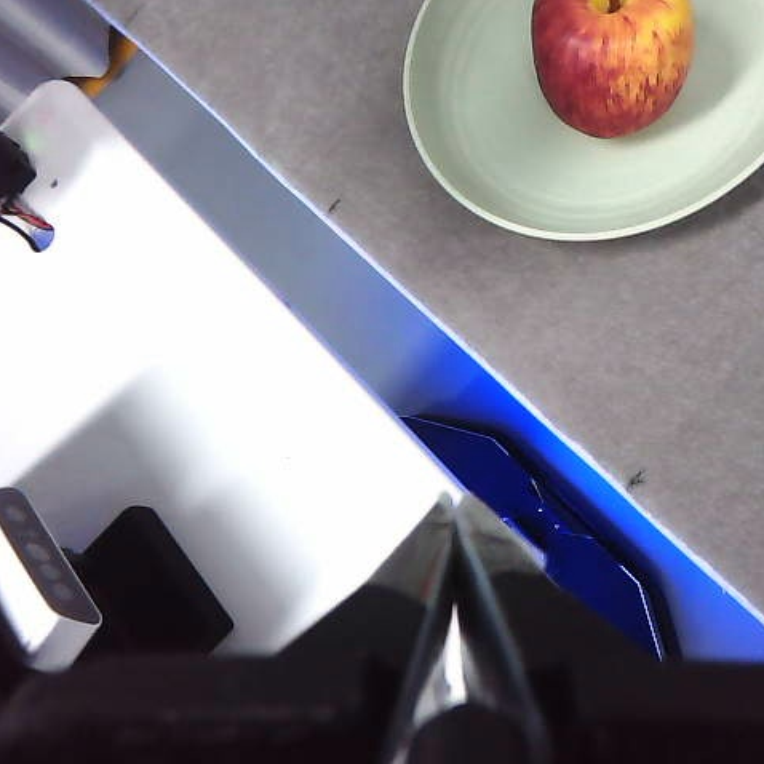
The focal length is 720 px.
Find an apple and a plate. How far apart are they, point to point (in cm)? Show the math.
Apple: at (612, 56), depth ≈ 29.4 cm
Plate: at (542, 179), depth ≈ 36.4 cm
Offset in the image plane ≈ 3.7 cm
Depth offset = 36.4 - 29.4 = 7.0 cm
Total distance = √(offset in the image plane² + depth offset²) = √(3.7² + 7.0²) = 7.9 cm
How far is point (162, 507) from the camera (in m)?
0.381
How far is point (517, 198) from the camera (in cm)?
36.6
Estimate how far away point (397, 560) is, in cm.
10.5
